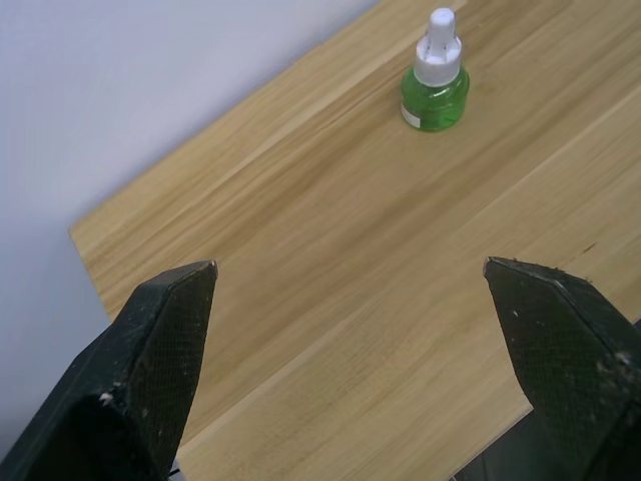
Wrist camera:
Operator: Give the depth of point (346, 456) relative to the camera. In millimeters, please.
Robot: 242
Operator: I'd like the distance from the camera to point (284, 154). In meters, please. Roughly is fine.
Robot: 0.33
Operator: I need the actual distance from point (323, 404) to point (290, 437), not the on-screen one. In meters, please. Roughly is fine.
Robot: 0.03
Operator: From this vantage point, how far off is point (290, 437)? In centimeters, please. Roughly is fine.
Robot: 25
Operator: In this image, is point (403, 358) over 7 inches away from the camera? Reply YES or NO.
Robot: YES
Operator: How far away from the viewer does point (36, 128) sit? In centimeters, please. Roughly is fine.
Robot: 26
